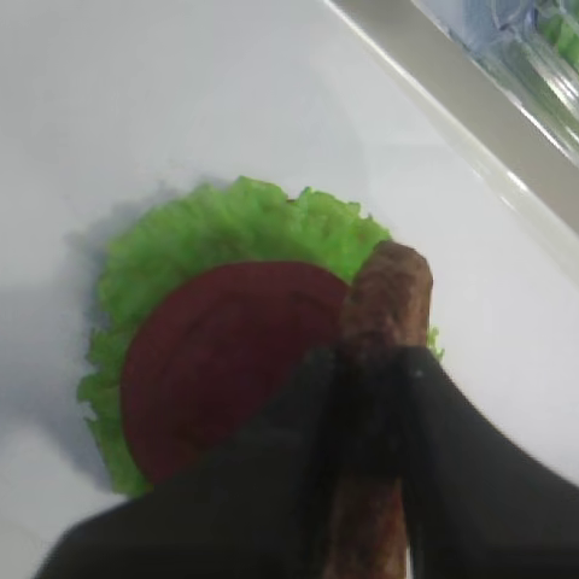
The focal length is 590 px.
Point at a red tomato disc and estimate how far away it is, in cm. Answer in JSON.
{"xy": [214, 352], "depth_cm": 18.0}
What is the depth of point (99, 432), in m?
0.175
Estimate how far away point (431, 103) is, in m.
0.244
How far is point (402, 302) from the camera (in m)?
0.125
